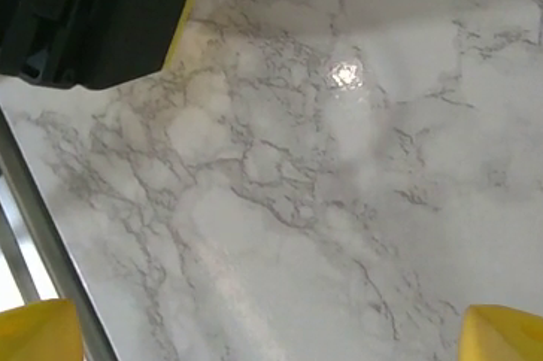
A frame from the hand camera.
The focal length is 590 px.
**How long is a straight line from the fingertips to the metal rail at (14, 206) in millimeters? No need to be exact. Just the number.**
242

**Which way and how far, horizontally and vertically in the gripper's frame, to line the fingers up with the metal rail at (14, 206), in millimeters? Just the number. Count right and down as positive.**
-131, 98

